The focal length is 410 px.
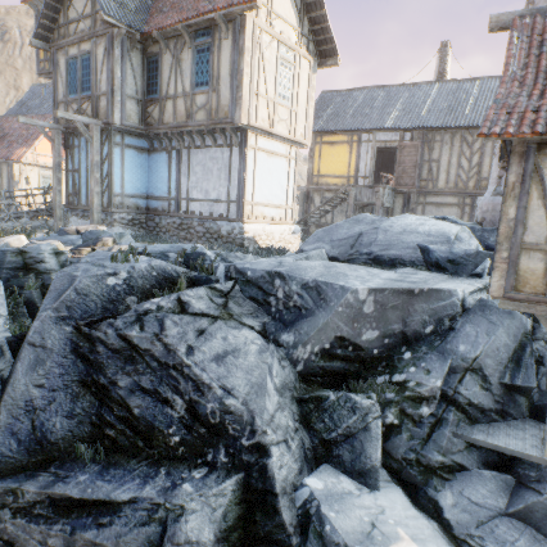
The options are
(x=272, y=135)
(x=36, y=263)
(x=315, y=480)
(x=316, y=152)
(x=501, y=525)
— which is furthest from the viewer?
(x=316, y=152)

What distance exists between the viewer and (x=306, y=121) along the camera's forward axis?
15.3 metres

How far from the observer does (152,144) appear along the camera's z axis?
1588 centimetres

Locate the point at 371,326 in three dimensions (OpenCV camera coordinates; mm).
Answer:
(2081, 1134, 8557)

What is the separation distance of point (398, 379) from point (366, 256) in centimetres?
338

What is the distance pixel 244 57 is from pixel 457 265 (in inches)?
337

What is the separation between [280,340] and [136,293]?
10.1 ft

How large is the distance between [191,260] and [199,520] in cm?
509

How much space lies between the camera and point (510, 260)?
7697 mm

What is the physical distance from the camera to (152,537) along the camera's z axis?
20.2 ft

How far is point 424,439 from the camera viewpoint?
341 inches

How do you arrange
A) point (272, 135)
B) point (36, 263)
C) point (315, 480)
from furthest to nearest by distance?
point (272, 135) → point (36, 263) → point (315, 480)

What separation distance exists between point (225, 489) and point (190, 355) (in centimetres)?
231

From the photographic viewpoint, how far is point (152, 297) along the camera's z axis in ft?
27.9

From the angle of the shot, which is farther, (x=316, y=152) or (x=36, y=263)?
(x=316, y=152)

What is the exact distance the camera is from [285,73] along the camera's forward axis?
14.1 metres

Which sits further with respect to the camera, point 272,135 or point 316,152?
point 316,152

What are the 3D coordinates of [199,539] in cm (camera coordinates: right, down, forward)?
(-112, 409, 621)

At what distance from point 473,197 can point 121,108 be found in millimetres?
15180

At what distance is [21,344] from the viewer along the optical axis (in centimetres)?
803

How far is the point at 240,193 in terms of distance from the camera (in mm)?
13502

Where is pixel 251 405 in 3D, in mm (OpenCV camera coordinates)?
(-386, 2326, 7183)

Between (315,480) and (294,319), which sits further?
(294,319)
